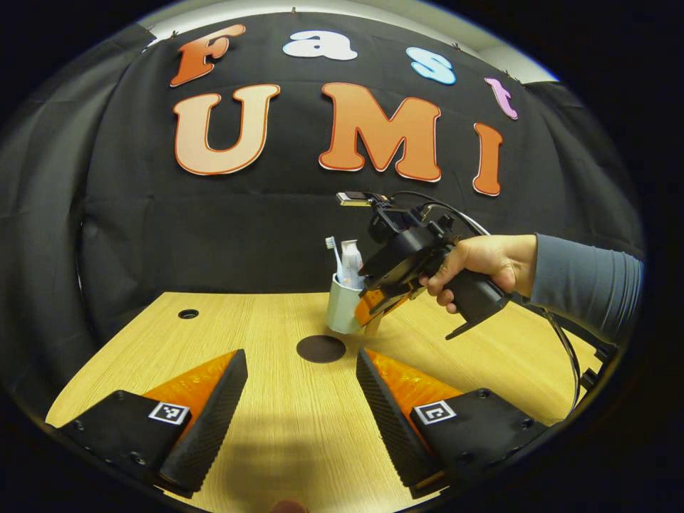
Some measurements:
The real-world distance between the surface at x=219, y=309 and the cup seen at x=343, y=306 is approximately 33.8 cm.
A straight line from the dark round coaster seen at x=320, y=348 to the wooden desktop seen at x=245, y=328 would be 17.1 cm long.
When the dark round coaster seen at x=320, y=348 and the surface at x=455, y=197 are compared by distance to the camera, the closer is the dark round coaster seen at x=320, y=348.
